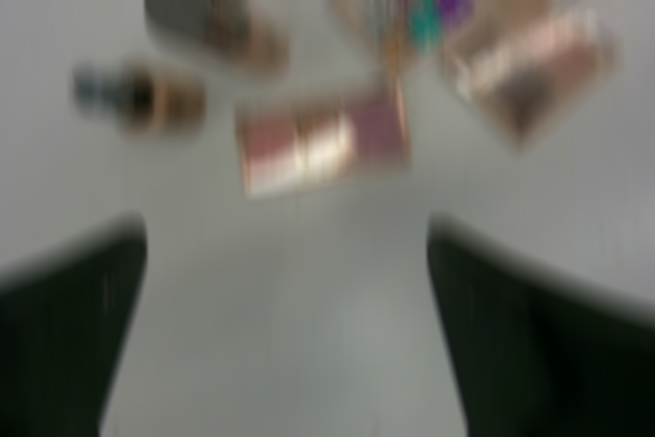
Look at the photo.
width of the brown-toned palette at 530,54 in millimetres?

~70 mm

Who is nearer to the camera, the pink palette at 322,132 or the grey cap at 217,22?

the grey cap

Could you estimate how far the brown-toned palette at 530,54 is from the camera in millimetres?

~256 mm

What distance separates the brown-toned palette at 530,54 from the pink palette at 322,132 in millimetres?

~124 mm

